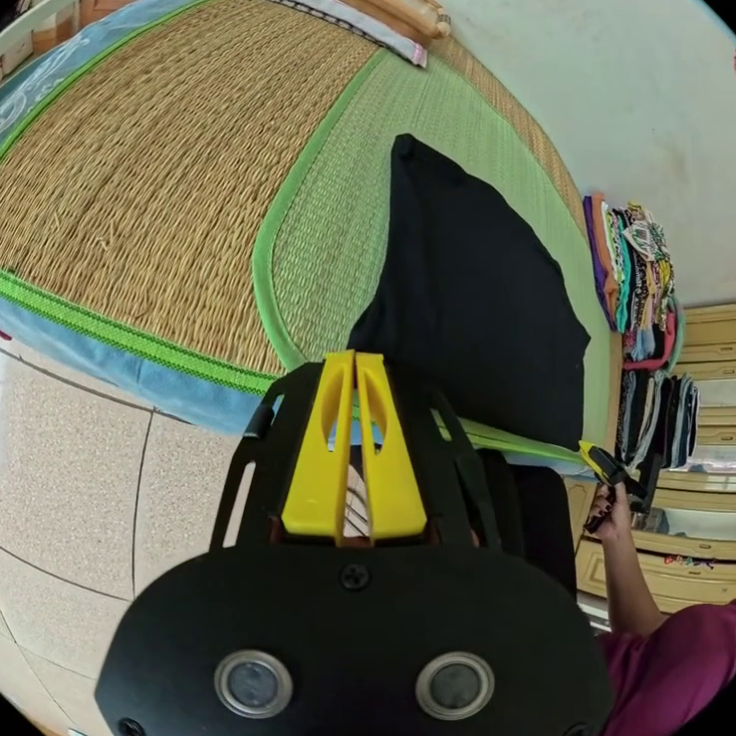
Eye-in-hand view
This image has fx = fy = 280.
Operator: How far away does pixel x=609, y=357 sit from the point where this was shot? In inches, please.
Robot: 46.4 inches.
Operator: How much distance separates the camera from pixel x=580, y=536? In inches, please.
Robot: 68.1 inches.
Operator: How far are pixel x=609, y=357 and pixel x=218, y=342 from each other? In inches, please.
Robot: 67.6 inches.
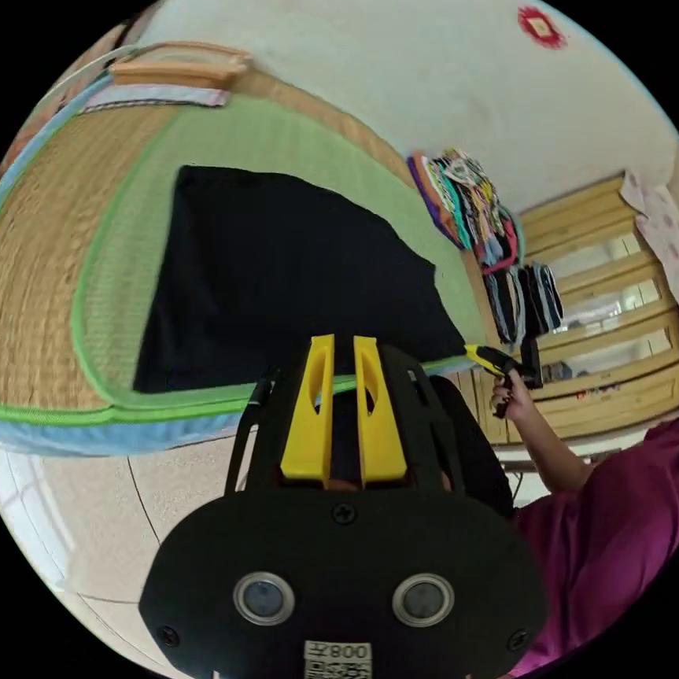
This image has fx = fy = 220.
Operator: How far away does pixel x=483, y=236 sit from the point where this was shot? In inches, please.
Robot: 46.3 inches.
Operator: How much distance separates the camera from pixel x=533, y=318? In inches, please.
Robot: 51.7 inches.
Operator: How far are pixel x=533, y=318 and pixel x=483, y=236 from each other? In inches, please.
Robot: 30.6 inches.
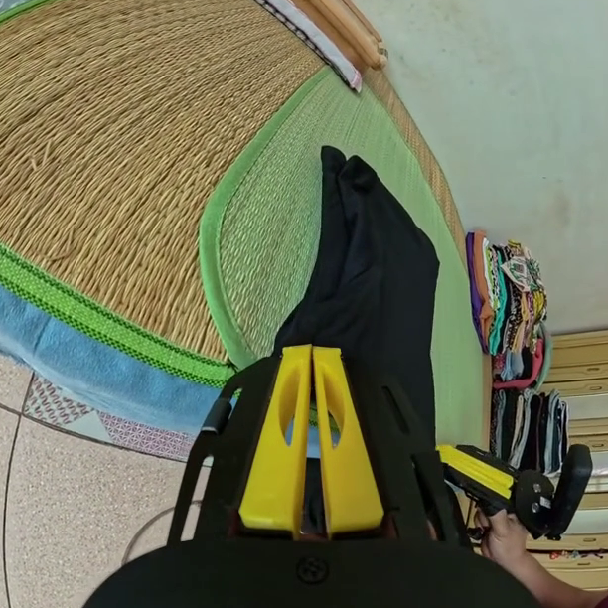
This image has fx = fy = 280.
Operator: How far away does pixel x=203, y=196 sit from the point where this was shot? In inches, please.
Robot: 9.9 inches.
Operator: How much distance separates the camera from pixel x=127, y=249? In inches, please.
Robot: 7.4 inches.
Operator: How far are pixel x=127, y=249 and pixel x=104, y=449 from each other? In inches, please.
Robot: 32.8 inches.
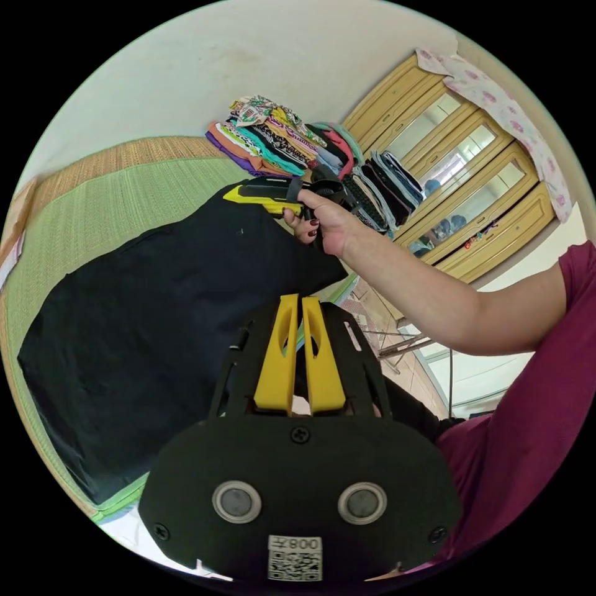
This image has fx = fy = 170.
Operator: How far away does pixel x=169, y=173 sit from the point where this was shot? In inches, please.
Robot: 18.8 inches.
Operator: How much distance separates the camera from pixel x=400, y=197? In inches, please.
Robot: 44.0 inches.
Operator: How far are pixel x=264, y=152 and pixel x=387, y=176 from each other? In inches, please.
Robot: 39.9 inches.
